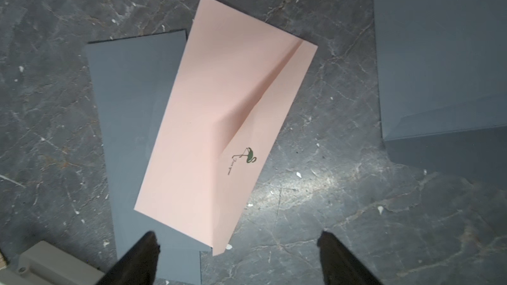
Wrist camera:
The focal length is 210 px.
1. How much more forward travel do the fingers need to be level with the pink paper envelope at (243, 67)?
132 millimetres
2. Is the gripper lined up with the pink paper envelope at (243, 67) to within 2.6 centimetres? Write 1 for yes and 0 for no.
0
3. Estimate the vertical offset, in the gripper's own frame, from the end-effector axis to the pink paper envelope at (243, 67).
up: 41 millimetres
